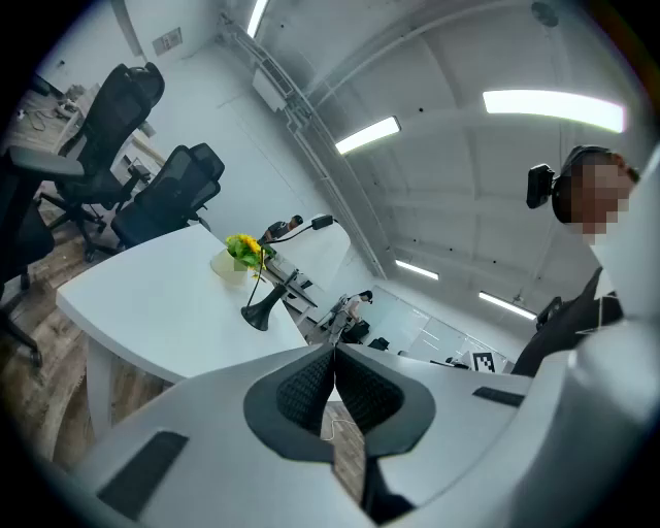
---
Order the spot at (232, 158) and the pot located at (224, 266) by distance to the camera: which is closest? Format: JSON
{"estimate": "pot located at (224, 266)"}

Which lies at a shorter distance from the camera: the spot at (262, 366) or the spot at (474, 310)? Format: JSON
{"estimate": "spot at (262, 366)"}

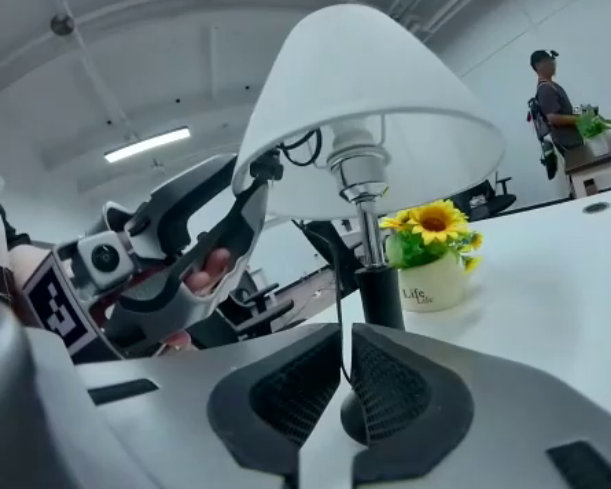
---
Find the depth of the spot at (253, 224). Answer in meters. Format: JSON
{"estimate_m": 0.15}

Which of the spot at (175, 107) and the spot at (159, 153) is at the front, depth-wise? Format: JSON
{"estimate": "spot at (175, 107)"}

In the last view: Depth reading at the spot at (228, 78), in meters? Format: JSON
{"estimate_m": 2.58}

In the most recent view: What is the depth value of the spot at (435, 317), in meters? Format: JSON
{"estimate_m": 0.27}

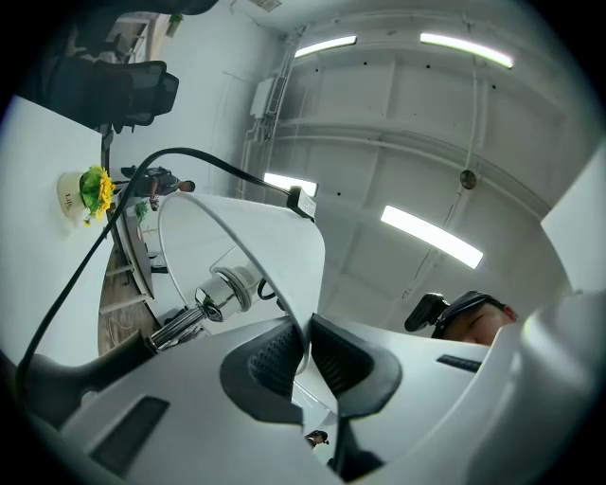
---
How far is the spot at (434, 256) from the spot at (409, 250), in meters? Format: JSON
{"estimate_m": 0.41}

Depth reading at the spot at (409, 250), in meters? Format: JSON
{"estimate_m": 2.08}

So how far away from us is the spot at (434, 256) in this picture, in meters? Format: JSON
{"estimate_m": 1.75}

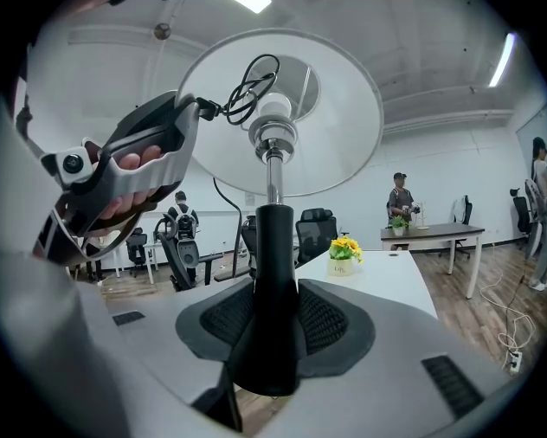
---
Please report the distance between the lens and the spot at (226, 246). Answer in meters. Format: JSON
{"estimate_m": 4.48}

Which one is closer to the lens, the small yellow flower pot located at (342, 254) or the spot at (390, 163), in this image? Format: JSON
{"estimate": "small yellow flower pot located at (342, 254)"}

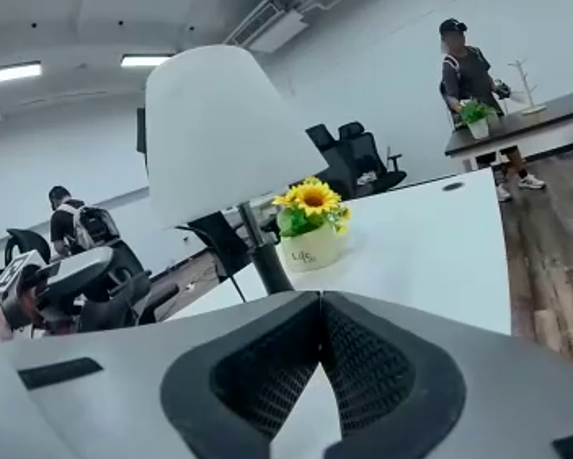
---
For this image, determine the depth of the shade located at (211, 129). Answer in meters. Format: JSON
{"estimate_m": 0.21}

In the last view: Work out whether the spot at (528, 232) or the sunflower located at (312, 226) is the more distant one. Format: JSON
{"estimate": "spot at (528, 232)"}

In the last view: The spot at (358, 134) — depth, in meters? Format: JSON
{"estimate_m": 2.69}

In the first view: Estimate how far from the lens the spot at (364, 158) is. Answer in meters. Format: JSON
{"estimate_m": 3.07}

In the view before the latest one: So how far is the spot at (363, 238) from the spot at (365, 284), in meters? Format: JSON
{"estimate_m": 2.99}

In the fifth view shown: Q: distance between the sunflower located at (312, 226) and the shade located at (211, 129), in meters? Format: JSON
{"estimate_m": 0.34}

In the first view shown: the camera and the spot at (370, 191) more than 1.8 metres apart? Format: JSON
{"estimate": true}

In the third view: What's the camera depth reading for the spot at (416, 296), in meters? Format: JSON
{"estimate_m": 2.07}

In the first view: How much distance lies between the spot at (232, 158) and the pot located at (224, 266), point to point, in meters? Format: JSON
{"estimate_m": 3.22}

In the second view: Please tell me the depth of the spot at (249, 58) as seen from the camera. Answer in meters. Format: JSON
{"estimate_m": 2.31}

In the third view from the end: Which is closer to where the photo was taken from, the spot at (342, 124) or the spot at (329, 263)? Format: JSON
{"estimate": "spot at (342, 124)"}

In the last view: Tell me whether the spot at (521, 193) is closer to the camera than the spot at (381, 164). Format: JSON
{"estimate": true}

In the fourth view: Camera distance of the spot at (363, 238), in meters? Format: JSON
{"estimate_m": 2.80}

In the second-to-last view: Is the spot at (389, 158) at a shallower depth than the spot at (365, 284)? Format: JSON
{"estimate": false}

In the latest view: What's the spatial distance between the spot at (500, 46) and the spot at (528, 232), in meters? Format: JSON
{"estimate_m": 2.08}

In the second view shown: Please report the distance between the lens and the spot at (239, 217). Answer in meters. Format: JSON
{"estimate_m": 0.15}

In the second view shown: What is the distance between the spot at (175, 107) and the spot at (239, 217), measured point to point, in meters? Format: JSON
{"estimate_m": 3.96}

